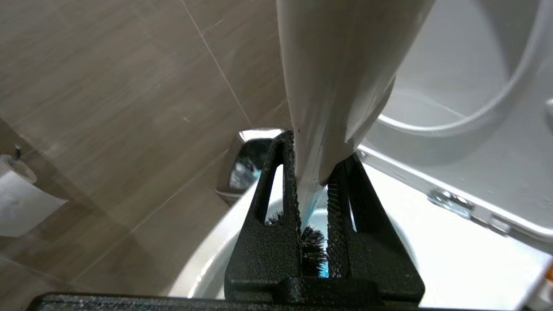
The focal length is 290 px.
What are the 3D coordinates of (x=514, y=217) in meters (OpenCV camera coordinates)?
(0.265, 0.069, 0.311)

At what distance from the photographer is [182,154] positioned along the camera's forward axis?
0.759 metres

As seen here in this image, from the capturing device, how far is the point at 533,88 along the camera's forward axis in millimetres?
231

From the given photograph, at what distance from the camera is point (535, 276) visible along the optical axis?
0.307m

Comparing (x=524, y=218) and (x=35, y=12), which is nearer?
(x=524, y=218)

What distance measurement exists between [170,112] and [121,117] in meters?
0.108

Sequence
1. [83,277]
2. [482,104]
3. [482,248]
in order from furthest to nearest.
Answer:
1. [83,277]
2. [482,248]
3. [482,104]

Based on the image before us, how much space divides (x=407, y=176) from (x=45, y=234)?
0.741m

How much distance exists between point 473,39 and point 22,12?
0.659m

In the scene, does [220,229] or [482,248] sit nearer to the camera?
[482,248]

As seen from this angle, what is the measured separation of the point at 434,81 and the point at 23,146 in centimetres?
69.9

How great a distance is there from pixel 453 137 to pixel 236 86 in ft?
1.865

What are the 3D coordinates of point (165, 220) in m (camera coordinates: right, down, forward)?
(-0.309, 0.183, 0.806)

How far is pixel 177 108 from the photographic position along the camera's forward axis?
27.60 inches

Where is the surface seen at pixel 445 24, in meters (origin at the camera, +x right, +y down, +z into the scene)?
(0.169, -0.131, 0.282)

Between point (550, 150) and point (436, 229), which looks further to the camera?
point (436, 229)

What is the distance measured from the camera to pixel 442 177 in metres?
0.364

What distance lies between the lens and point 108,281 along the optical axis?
2.521ft

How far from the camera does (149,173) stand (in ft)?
2.378

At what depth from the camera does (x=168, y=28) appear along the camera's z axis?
622mm

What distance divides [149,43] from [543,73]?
0.642 metres

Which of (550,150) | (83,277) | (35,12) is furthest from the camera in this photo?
(83,277)

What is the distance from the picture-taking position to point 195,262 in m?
0.467
